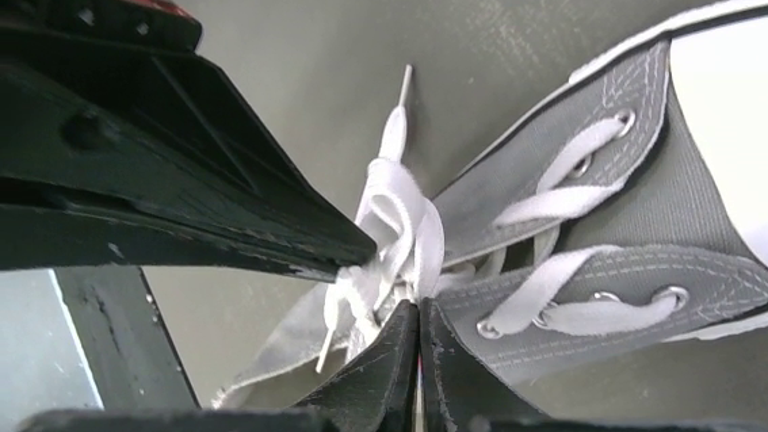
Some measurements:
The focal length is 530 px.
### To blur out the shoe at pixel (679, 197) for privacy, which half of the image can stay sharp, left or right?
Left.

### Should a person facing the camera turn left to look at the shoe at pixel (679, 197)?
Yes.

